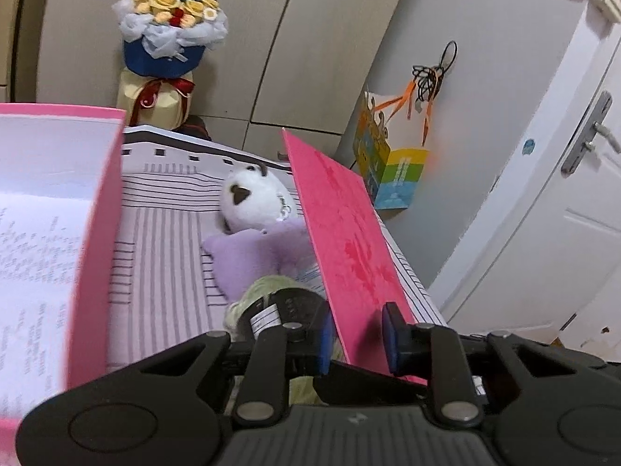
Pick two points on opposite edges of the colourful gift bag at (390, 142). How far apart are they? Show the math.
True size: about 28.0 cm
Endpoints: (384, 208), (395, 96)
Apparent size = sqrt((395 - 384)^2 + (208 - 96)^2) = 113 px
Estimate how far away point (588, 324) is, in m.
1.242
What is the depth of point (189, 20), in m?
0.545
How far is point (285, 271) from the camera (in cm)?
29.3
